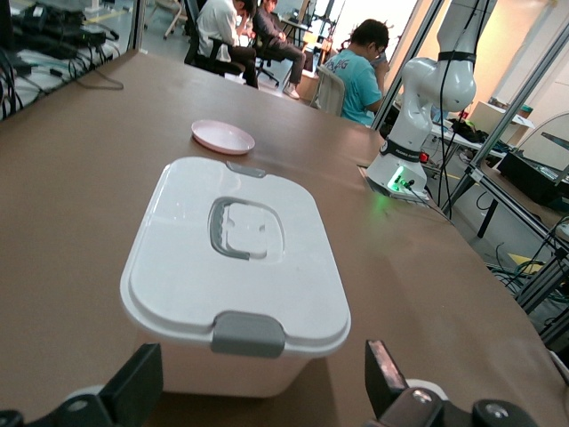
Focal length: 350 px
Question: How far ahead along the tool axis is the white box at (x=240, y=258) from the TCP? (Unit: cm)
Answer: 21.6 cm.

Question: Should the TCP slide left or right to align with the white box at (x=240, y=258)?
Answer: Left.

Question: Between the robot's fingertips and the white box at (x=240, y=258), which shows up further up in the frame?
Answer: The white box at (x=240, y=258).

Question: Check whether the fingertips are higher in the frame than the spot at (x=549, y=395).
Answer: Yes.

